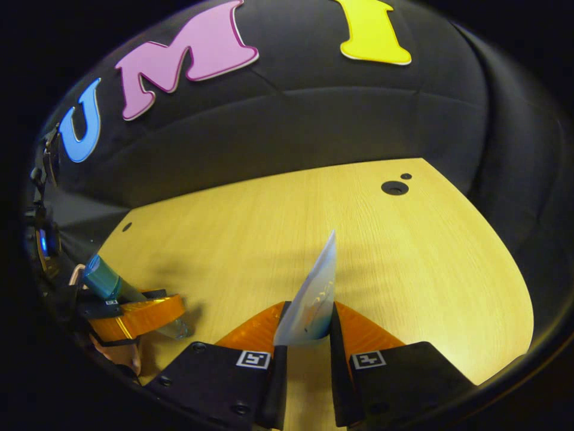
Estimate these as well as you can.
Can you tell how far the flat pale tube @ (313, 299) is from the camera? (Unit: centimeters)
Around 11.1 centimeters.

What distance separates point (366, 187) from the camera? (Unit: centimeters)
About 34.6 centimeters.

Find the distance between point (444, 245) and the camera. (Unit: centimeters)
It's 19.4 centimeters away.

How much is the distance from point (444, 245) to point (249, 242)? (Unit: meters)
~0.305 meters

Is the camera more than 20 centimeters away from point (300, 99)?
yes

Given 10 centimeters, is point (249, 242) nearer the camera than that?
no

